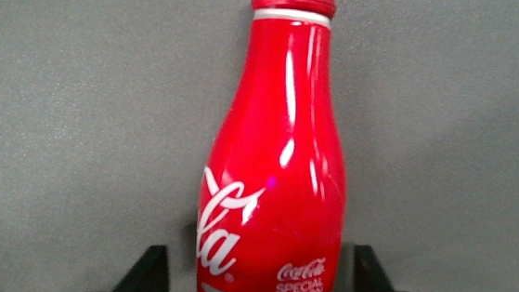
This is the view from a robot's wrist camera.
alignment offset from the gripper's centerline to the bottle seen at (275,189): right by 0.9 cm and up by 4.3 cm
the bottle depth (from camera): 10.5 cm
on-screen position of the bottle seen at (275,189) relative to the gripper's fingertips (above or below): above
